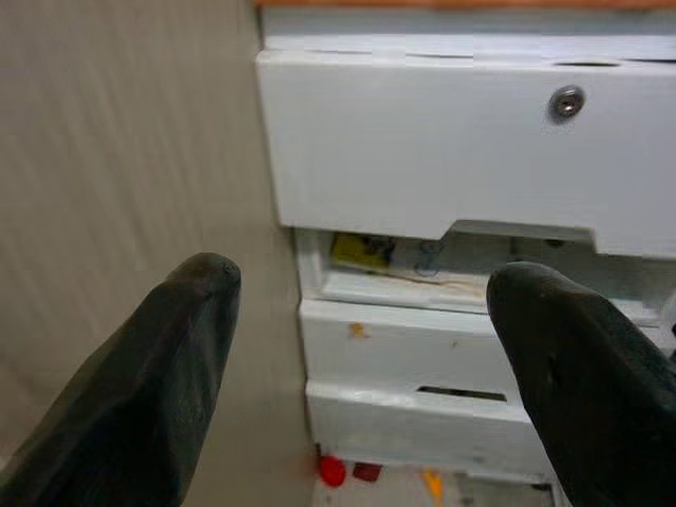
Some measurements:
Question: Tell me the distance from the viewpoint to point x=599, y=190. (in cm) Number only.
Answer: 31.5

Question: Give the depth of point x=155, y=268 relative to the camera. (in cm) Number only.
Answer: 19.6

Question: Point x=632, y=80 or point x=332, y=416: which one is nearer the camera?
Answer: point x=632, y=80

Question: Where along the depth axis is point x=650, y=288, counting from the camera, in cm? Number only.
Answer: 44.1

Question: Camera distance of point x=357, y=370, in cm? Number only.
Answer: 53.6

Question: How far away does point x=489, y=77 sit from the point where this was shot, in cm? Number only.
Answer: 27.4

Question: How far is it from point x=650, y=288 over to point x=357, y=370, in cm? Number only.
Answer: 33.5

